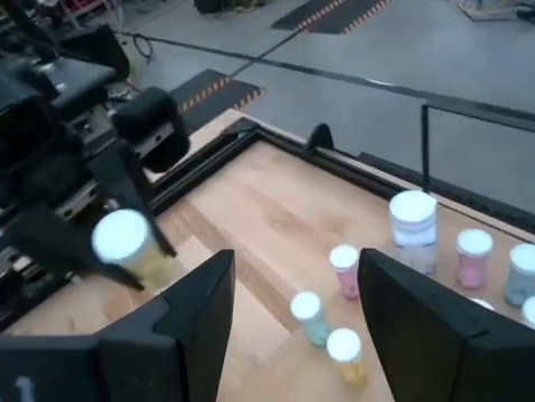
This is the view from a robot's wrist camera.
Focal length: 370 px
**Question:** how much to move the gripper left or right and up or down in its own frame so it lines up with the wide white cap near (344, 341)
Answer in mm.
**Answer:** The alignment correction needed for the wide white cap near (344, 341) in the end effector's frame is 53 millimetres right and 147 millimetres down.

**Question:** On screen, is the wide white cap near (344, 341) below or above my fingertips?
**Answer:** In the camera image, the wide white cap near (344, 341) is below the fingertips.

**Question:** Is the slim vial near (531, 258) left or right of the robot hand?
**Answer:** My answer: right.

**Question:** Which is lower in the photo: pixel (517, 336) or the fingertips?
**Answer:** Pixel (517, 336) is lower in the photo.

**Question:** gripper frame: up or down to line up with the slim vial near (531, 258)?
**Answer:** To aim directly at the slim vial near (531, 258), the end effector must shift, in its own frame, down.

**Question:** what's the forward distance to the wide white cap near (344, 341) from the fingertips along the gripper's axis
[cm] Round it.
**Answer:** The wide white cap near (344, 341) is 13 centimetres ahead.

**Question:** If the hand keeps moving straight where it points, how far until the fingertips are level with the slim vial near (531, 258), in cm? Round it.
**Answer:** Around 16 centimetres forward.

